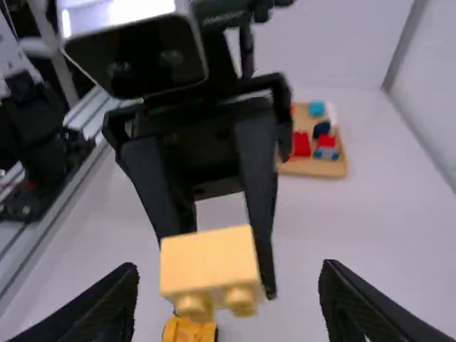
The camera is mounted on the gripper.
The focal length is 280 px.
Q: Please give the horizontal and the vertical move that line up the jaws with the yellow car at x=179, y=329.
A: 56 millimetres to the left and 216 millimetres down
Q: If the gripper moves 290 millimetres in the direction it points, is it still short of the yellow car at x=179, y=329, or not?
A: nope
